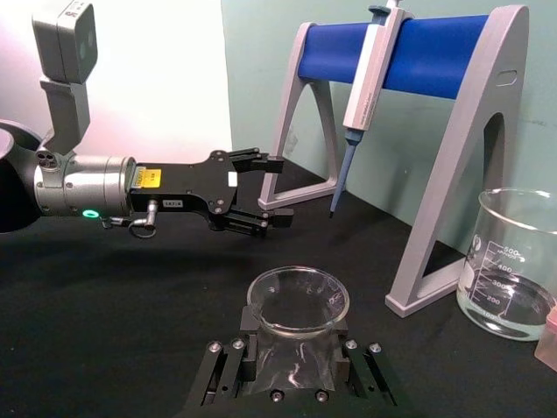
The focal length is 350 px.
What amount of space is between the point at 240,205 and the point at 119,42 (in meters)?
0.599

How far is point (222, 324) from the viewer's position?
33.2 centimetres

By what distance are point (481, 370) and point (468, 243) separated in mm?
187

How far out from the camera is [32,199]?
0.959 feet

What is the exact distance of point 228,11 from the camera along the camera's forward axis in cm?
88.2

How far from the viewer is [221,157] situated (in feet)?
1.139

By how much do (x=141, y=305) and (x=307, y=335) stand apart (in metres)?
0.272

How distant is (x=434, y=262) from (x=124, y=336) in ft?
1.168

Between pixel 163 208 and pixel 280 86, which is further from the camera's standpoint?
pixel 280 86

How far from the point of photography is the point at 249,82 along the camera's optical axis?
0.873 metres

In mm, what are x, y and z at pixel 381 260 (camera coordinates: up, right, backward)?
(-64, 128, -429)

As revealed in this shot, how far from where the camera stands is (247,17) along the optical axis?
0.805 m

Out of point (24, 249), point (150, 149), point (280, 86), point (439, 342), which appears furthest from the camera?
point (150, 149)

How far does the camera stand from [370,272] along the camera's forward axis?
0.407 metres

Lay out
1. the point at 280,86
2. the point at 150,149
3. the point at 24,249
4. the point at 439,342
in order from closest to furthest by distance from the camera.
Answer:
the point at 439,342 → the point at 24,249 → the point at 280,86 → the point at 150,149

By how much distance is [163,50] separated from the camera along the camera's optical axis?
2.952ft

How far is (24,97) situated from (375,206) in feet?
2.843

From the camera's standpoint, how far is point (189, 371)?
0.936 feet

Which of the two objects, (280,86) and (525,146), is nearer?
(525,146)

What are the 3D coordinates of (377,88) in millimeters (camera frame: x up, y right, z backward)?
(124, 102, -351)

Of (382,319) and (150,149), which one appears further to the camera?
(150,149)

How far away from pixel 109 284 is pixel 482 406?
1.227 ft

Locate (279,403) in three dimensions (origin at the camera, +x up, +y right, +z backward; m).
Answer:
(-0.055, 0.000, -0.097)
